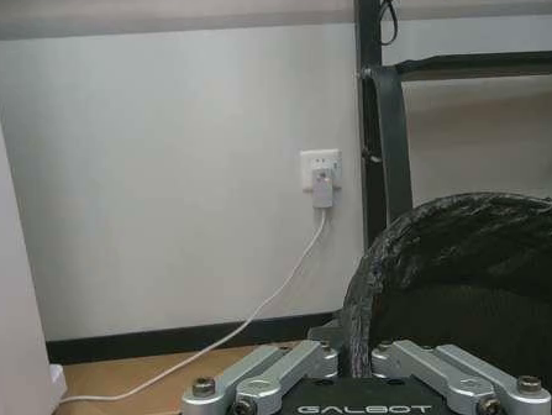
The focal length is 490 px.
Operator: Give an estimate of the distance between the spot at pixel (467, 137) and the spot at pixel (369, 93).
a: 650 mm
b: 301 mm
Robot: b
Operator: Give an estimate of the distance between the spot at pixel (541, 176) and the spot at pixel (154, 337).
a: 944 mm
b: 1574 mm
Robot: a
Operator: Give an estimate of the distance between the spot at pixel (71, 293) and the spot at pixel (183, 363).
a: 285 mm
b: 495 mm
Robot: a
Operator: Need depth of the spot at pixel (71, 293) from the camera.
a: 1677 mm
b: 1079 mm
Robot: b
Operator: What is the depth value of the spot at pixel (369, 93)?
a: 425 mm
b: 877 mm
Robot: b
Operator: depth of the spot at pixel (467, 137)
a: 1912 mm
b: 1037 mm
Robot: b
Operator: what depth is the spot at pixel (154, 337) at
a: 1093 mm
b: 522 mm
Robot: a
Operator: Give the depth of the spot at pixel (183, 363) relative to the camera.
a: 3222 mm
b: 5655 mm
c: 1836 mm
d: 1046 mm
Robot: d
